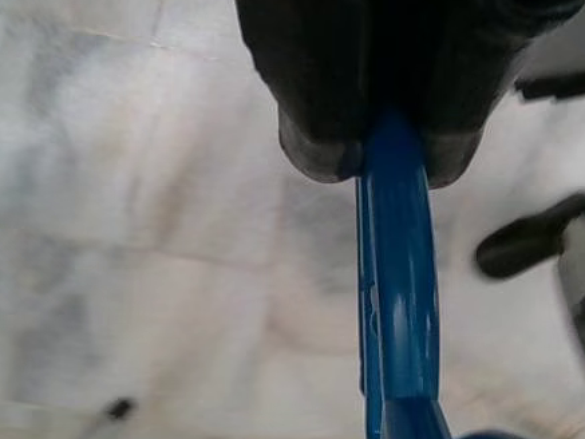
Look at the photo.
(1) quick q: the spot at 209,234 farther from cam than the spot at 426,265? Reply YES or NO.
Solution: YES.
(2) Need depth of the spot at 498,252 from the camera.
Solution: ~71.2 centimetres.
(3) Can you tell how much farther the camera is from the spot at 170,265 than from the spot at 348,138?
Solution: ~67.8 centimetres.
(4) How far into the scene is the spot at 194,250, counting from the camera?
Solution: ~75.0 centimetres.
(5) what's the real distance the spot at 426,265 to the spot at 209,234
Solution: ~68.1 centimetres.
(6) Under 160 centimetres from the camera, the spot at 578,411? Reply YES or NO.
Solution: YES.
